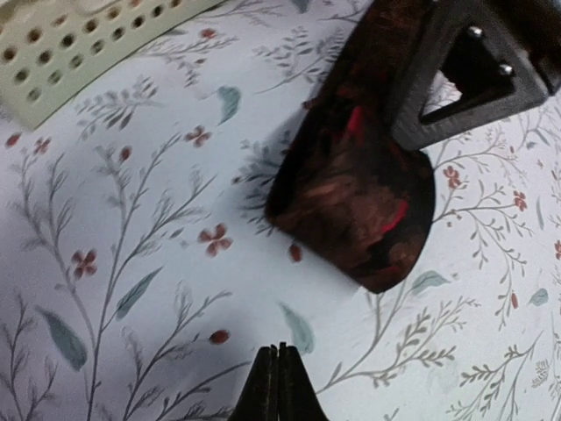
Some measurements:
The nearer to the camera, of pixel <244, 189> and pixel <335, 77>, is pixel <244, 189>.
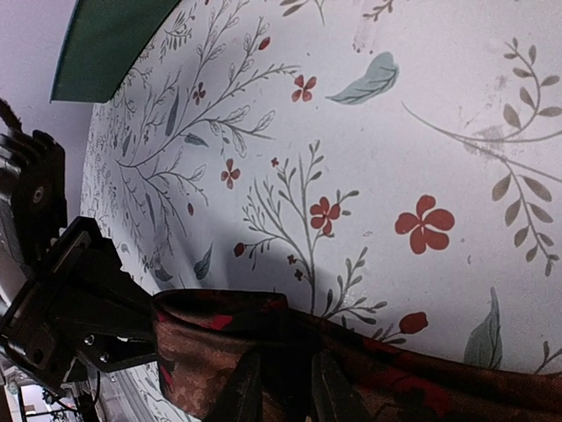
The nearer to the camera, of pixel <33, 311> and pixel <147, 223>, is pixel <33, 311>.
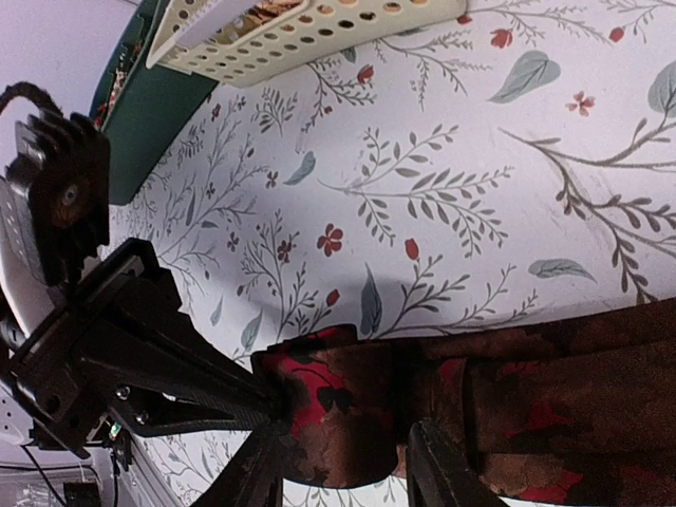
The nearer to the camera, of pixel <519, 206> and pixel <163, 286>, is pixel <519, 206>.
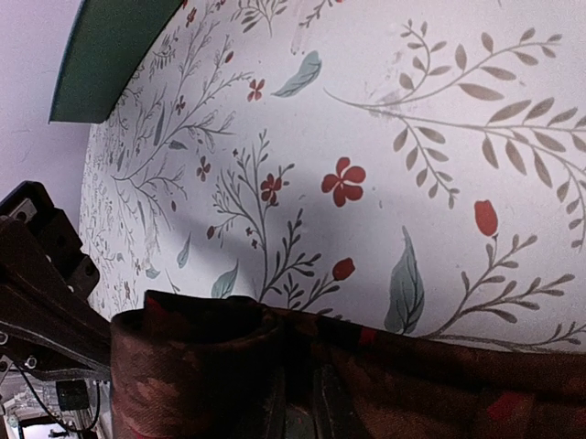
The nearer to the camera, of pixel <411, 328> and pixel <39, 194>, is pixel <411, 328>.
